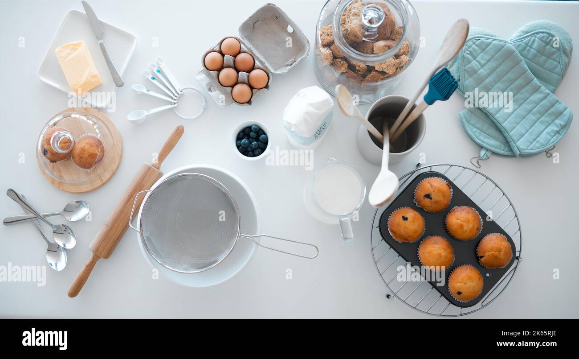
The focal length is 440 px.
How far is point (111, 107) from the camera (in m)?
0.934
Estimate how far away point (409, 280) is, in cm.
90.7
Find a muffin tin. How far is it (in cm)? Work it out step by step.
Pixel: (440, 230)
Opposite edges: (397, 195), (497, 282)
Size in the image = √((497 − 397)² + (282 − 195)²) = 133 px
True size ≈ 26.4 cm
Distance from the camera = focal length × true size / size in the image = 440 × 26.4 / 133 = 87.3 cm
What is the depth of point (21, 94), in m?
0.939
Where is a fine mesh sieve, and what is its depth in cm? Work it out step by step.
Pixel: (192, 223)
Opposite edges: (133, 211), (317, 249)
Size in the image = √((317 − 133)² + (249 − 211)²) = 188 px
True size ≈ 36.2 cm
Distance from the camera = focal length × true size / size in the image = 440 × 36.2 / 188 = 84.7 cm
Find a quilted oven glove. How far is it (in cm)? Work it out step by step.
Pixel: (520, 80)
Opposite edges: (508, 154), (521, 28)
Size in the image = √((521 − 508)² + (154 − 28)²) = 127 px
True size ≈ 26.6 cm
Distance from the camera = focal length × true size / size in the image = 440 × 26.6 / 127 = 92.2 cm
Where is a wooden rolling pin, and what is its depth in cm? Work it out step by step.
Pixel: (124, 212)
Opposite edges: (69, 296), (181, 125)
Size in the image = √((181 − 69)² + (296 − 125)²) = 204 px
True size ≈ 41.1 cm
Distance from the camera = focal length × true size / size in the image = 440 × 41.1 / 204 = 88.6 cm
